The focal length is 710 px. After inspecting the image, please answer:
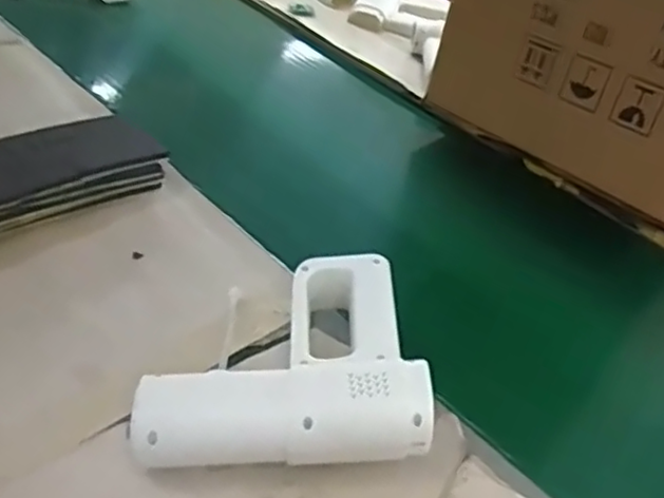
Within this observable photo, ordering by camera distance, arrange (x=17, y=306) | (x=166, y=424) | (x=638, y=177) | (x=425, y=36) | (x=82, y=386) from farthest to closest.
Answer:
(x=425, y=36) → (x=638, y=177) → (x=17, y=306) → (x=82, y=386) → (x=166, y=424)

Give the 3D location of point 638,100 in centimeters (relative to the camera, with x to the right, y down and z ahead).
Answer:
(32.8, -15.9, 75.8)

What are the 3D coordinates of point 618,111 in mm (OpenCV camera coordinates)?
(313, -151, 775)

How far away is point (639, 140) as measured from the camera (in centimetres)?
76.2

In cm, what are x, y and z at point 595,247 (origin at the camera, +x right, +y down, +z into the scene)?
(32.2, -0.2, 86.3)

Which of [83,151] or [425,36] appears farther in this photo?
[425,36]

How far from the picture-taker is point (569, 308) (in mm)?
832

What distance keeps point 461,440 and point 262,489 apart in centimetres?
15.9

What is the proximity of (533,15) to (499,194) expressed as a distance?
0.22 meters

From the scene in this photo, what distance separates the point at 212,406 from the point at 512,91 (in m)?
0.57

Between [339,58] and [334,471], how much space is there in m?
0.83

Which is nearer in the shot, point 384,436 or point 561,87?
point 384,436

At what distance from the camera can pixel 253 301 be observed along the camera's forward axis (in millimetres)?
656

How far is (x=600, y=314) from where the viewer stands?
2.715ft

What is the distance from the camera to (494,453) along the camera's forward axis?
561 mm

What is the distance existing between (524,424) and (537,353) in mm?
91

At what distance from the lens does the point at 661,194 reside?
0.76 m

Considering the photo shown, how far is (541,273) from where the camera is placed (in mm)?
852

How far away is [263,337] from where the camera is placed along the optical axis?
623 millimetres

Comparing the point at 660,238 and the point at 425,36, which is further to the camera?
the point at 425,36

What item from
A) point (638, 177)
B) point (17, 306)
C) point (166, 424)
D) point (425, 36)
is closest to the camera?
point (166, 424)

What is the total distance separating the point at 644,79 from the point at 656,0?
0.08 metres

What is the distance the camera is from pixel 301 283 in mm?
614
